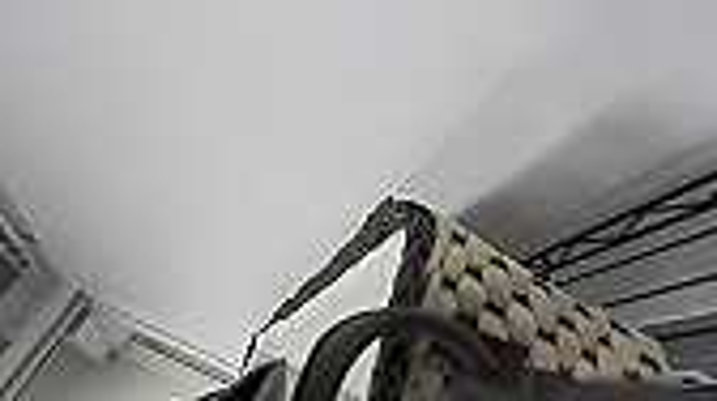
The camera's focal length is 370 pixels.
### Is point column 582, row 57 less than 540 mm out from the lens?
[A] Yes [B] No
A

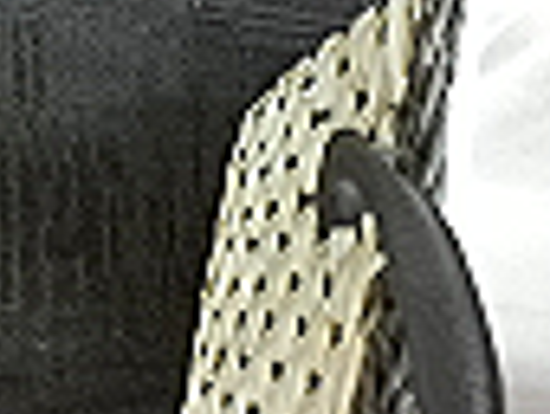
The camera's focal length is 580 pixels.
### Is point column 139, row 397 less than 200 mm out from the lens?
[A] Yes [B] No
B

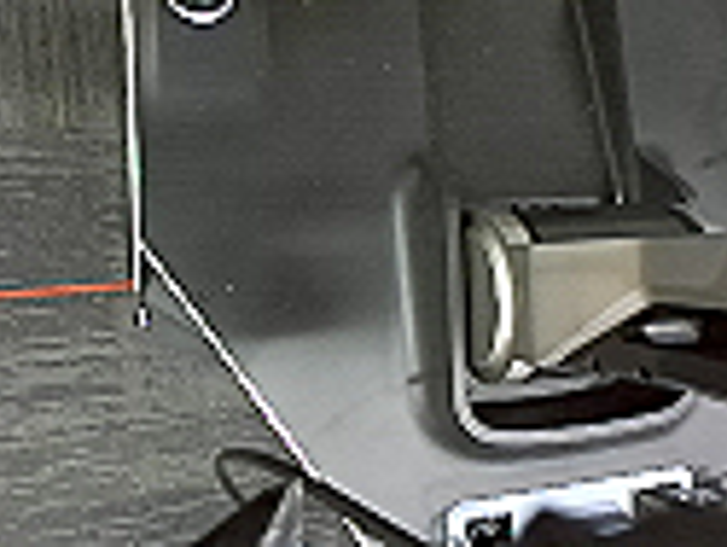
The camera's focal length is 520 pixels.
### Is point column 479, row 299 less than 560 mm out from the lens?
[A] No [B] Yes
B

